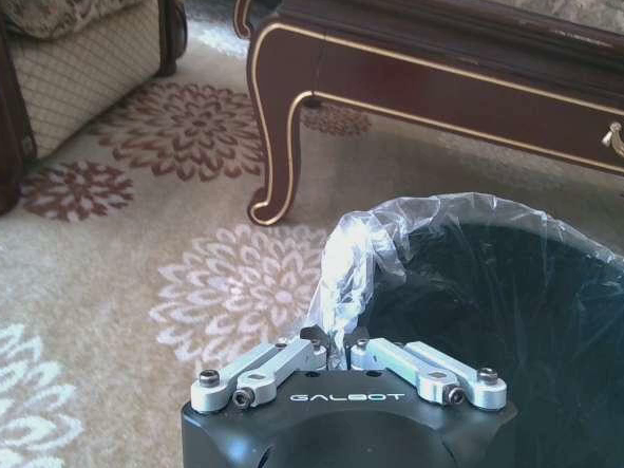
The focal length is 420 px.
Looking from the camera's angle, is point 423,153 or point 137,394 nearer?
point 137,394

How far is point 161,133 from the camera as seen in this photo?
1120 millimetres

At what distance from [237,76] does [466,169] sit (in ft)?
2.864

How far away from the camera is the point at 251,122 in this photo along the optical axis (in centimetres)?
126.2

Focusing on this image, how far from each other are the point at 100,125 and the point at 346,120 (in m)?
0.755

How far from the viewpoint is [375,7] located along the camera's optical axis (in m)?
0.611

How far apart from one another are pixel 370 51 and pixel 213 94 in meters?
0.838

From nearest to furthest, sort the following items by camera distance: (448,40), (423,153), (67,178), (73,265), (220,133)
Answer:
(448,40) < (73,265) < (67,178) < (220,133) < (423,153)

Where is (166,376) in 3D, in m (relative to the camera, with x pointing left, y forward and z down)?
(0.214, 0.604, 0.209)

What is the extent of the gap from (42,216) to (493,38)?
0.853 meters

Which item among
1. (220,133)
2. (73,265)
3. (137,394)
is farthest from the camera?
(220,133)

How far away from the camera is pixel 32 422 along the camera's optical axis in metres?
0.522

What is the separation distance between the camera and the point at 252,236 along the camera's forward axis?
0.880 metres

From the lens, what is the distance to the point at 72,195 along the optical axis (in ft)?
2.831

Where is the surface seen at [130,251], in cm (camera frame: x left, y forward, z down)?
(34.2, 77.8, 3.4)

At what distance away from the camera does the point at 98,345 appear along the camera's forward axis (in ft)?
2.032

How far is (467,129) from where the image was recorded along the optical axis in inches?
28.14

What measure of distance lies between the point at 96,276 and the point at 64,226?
15.2 centimetres

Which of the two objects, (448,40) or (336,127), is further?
(336,127)

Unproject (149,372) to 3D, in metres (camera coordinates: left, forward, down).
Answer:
(0.239, 0.605, 0.203)

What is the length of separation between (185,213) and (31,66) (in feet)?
1.266

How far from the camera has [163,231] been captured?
835 millimetres

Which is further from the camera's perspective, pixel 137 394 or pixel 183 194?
pixel 183 194
